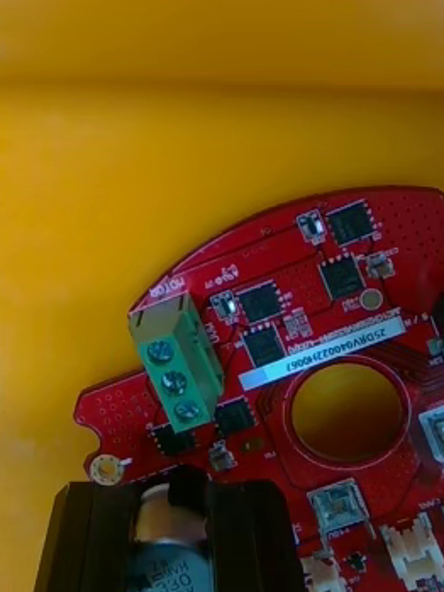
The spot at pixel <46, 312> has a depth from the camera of 4.4 inches.
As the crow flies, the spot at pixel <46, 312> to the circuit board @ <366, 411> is 2.3 inches.
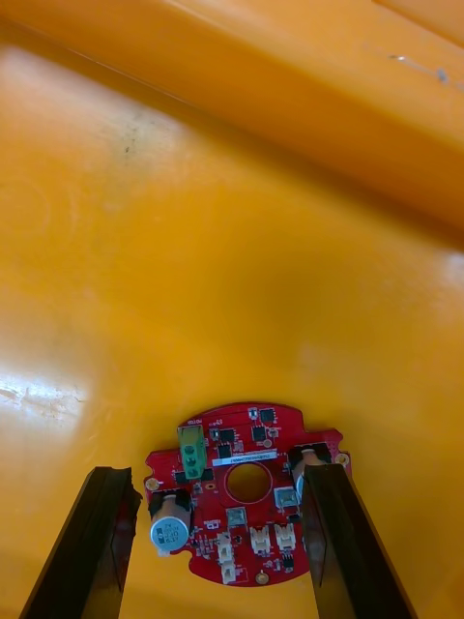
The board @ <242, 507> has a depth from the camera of 6.7 inches.
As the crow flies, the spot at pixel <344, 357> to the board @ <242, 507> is 3.2 inches.
